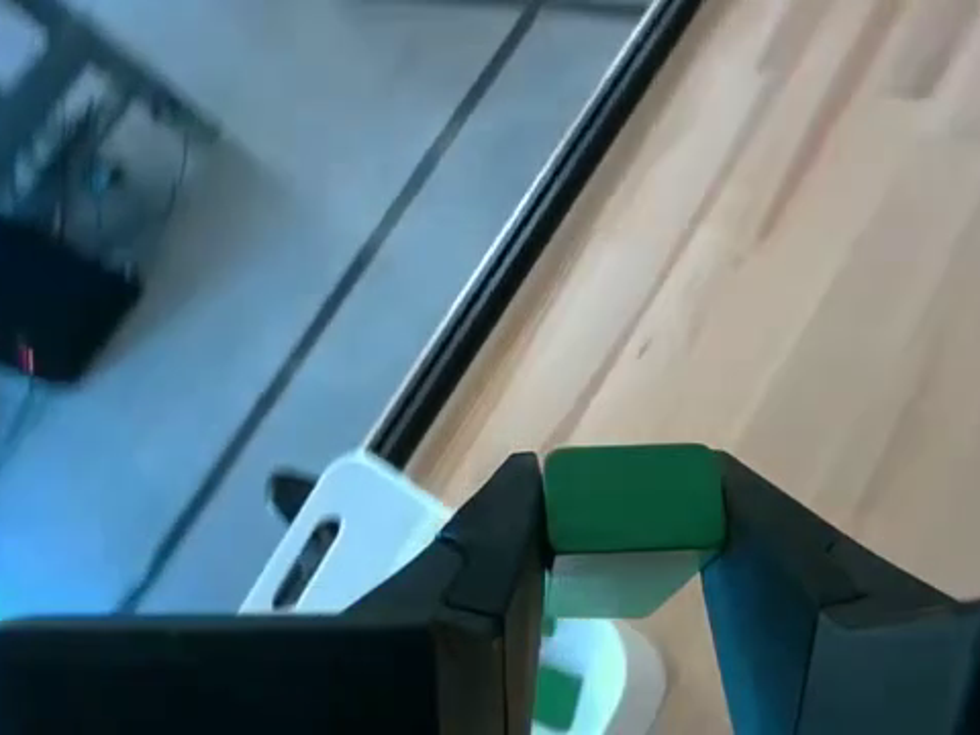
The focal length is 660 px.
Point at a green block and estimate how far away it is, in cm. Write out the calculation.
Location: (631, 497)
Edge pixels: (546, 501), (722, 496)
Span in pixels = √((722 − 546)² + (501 − 496)²) = 176 px
Actual span ≈ 2.4 cm
Depth = focal length × actual span ÷ span in pixels = 660 × 2.4 ÷ 176 = 9.0 cm
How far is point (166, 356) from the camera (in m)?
2.252
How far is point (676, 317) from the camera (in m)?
0.390
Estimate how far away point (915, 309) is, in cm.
33.1
